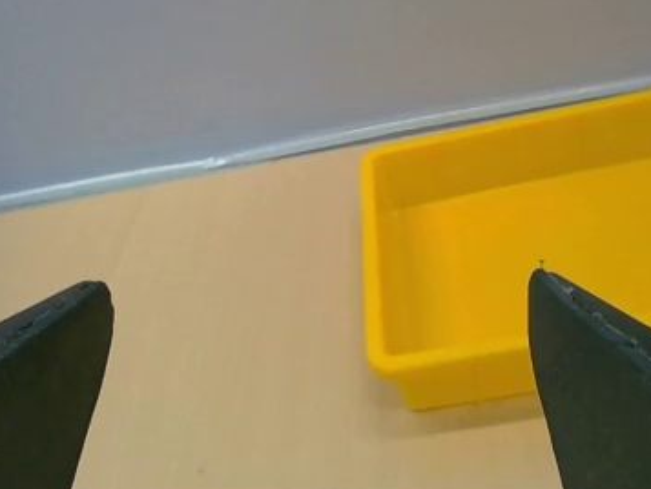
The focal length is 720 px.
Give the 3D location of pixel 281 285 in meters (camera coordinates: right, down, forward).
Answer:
(-0.036, 0.034, 0.608)

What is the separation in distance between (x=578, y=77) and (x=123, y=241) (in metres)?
0.487

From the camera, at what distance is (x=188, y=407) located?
0.529m

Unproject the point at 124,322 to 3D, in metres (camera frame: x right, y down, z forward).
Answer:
(-0.170, 0.065, 0.622)

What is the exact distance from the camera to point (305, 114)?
77.4 centimetres

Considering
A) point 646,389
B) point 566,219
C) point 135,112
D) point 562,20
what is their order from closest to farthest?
point 646,389 → point 566,219 → point 562,20 → point 135,112

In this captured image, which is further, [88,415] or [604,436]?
[88,415]

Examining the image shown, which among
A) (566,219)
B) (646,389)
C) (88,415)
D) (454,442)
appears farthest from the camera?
(566,219)

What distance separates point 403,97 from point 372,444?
40.3 centimetres

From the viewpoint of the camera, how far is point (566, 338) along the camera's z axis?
12.5cm

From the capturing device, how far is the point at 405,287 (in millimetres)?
547

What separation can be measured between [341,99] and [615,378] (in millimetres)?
678

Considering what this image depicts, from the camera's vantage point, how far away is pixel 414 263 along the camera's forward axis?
0.569 meters

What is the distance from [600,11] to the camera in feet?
2.195

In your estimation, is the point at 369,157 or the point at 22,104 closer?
the point at 369,157

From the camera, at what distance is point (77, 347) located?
132 mm

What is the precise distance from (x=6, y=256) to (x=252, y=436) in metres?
0.404

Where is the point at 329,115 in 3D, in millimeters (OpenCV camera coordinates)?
(4, -139, 772)

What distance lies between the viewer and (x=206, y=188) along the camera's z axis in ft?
2.489

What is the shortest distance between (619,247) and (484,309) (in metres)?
0.113

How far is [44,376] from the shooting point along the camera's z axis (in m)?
0.118

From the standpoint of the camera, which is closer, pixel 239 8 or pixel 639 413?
pixel 639 413

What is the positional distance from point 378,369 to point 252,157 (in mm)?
414
